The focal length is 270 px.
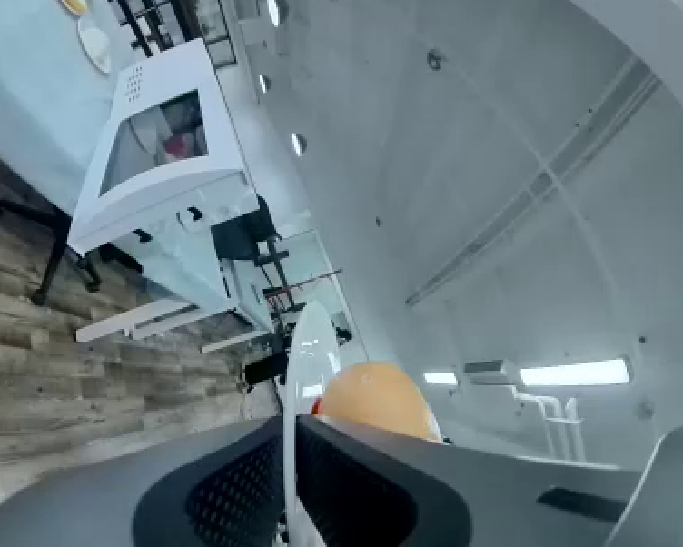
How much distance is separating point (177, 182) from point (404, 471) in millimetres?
312

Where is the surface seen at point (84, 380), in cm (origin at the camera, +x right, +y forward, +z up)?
(-111.1, 83.3, -47.5)

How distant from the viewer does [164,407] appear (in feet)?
4.57

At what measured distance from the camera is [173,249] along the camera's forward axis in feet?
2.11

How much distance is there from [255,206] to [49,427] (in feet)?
3.67

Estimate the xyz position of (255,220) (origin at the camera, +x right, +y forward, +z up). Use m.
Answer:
(-0.444, 1.381, 0.282)

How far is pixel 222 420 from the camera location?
2204 mm

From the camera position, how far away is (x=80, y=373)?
0.83m

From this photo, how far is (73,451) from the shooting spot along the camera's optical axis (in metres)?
0.62

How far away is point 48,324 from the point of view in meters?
0.73

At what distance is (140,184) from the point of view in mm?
244

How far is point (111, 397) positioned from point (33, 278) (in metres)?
0.68

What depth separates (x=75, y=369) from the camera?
2.636ft

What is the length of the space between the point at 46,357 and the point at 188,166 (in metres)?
1.14

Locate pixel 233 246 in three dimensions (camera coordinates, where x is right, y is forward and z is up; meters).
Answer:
(-0.518, 1.261, 0.138)

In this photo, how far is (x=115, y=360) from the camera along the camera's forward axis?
1.10 m
